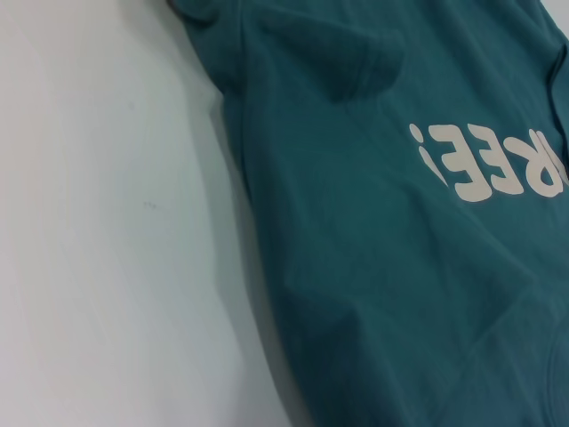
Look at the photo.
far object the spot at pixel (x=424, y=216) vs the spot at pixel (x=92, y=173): spot at pixel (x=424, y=216)
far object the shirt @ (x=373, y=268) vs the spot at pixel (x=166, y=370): shirt @ (x=373, y=268)
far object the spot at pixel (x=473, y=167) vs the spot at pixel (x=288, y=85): spot at pixel (x=473, y=167)
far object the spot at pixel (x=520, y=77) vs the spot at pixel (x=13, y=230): spot at pixel (x=520, y=77)
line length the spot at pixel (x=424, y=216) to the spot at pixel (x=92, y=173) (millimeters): 161
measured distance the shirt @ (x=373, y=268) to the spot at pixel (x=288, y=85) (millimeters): 102
